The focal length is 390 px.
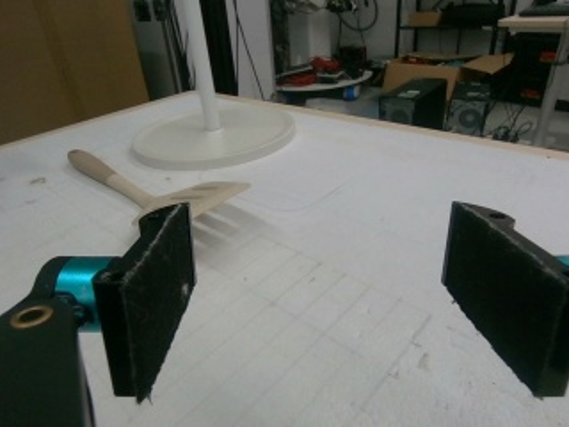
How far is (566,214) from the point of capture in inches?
11.50

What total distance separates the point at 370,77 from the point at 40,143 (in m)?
3.165

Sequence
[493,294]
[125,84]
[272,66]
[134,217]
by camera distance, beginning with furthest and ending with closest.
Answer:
[272,66], [125,84], [134,217], [493,294]

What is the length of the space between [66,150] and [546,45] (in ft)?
9.235

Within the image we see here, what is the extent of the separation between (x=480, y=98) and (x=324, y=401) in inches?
70.03

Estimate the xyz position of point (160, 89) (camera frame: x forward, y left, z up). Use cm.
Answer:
(247.1, 79.6, 79.7)

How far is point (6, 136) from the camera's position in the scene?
170.8 centimetres

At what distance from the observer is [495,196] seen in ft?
1.061

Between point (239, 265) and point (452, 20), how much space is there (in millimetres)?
3300

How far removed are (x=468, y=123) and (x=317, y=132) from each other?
1.473 metres

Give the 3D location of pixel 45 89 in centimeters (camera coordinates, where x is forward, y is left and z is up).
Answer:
(174.4, 109.8, 56.8)

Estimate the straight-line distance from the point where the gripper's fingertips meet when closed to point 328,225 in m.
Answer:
0.194

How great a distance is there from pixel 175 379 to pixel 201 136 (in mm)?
343

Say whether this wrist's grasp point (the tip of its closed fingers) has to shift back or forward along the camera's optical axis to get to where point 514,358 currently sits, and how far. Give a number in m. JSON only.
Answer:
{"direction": "back", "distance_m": 0.036}

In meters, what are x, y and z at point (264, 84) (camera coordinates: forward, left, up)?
(2.657, 0.142, 0.888)

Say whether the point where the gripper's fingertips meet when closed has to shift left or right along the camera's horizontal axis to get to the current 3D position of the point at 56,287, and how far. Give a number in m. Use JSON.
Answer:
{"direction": "left", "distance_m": 0.052}

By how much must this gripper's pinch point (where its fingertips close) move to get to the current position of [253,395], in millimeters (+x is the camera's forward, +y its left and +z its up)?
(71, 22, -81)

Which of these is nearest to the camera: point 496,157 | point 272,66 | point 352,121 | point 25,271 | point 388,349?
point 388,349

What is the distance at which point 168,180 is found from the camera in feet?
1.318

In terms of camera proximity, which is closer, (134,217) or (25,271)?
(25,271)

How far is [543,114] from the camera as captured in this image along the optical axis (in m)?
1.726

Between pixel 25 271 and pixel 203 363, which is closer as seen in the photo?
pixel 203 363

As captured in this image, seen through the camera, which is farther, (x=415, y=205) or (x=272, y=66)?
(x=272, y=66)

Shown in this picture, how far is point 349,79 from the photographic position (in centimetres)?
309.8

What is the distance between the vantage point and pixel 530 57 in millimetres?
2458

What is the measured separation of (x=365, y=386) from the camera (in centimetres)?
18.3

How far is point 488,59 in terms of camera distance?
252.7 cm
